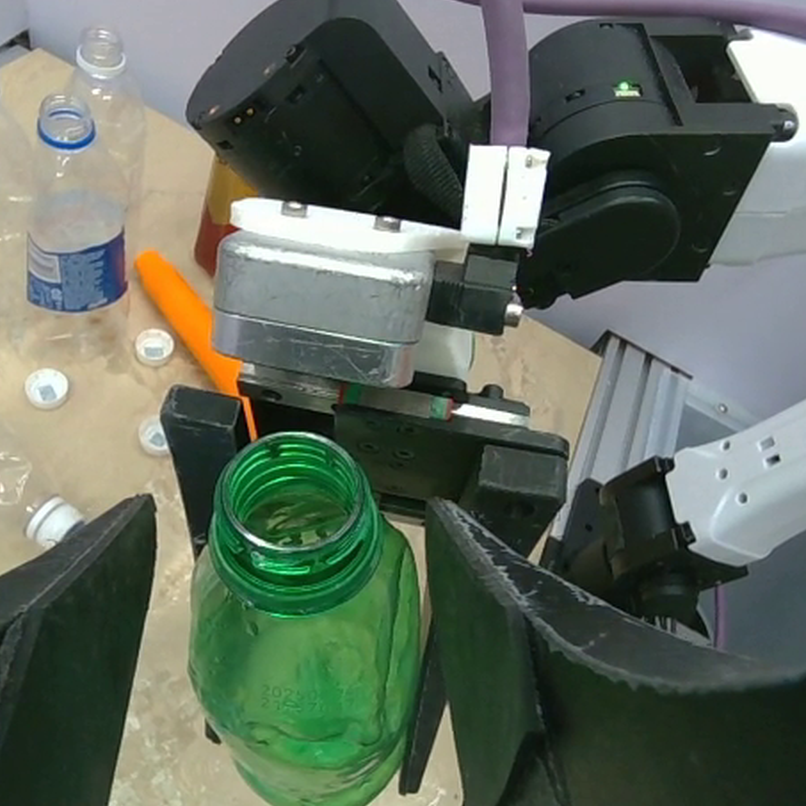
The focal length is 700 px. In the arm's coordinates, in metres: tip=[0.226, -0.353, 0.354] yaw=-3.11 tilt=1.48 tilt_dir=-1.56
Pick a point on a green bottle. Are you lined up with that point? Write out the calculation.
Green bottle: pixel (305, 652)
Where the gripper would land if lowered vertically: (182, 764)
Offset right in the image ≈ 0.005 m
Offset up in the image ≈ -0.028 m, after correcting for the viewing angle (in raw pixels, the point is above the landing spot)
Image right, in the arm's axes = (cos(yaw), sin(yaw)) = (cos(-3.11), sin(-3.11)) = (-1.000, -0.032)
Image up, in the arm's axes = (-sin(yaw), cos(yaw)) = (0.032, -1.000)
Move = offset right * image right + offset up * image up = 0.005 * (-1.000, -0.032) + (-0.028) * (0.032, -1.000) = (-0.006, 0.028) m
Target = tip + move = (0.226, -0.353) + (-0.006, 0.028) = (0.220, -0.325) m
Distance to move = sqrt((-0.006)^2 + 0.028^2) = 0.029 m
Lined up (within 0.02 m)? 0.029 >= 0.02, so no
